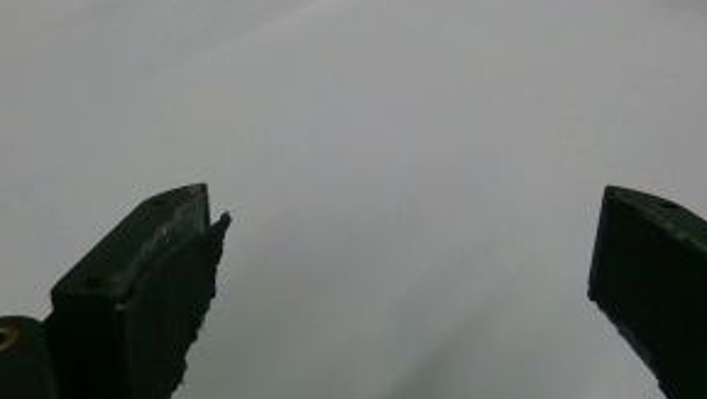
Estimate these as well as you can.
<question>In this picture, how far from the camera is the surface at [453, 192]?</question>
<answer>21 centimetres</answer>
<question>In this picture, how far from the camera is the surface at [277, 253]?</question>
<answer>19 centimetres</answer>
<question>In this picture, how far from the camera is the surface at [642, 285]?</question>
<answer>9 centimetres</answer>
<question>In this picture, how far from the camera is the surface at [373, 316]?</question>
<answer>18 centimetres</answer>
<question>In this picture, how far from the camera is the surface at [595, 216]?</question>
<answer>21 centimetres</answer>
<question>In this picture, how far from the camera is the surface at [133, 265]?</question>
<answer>7 centimetres</answer>
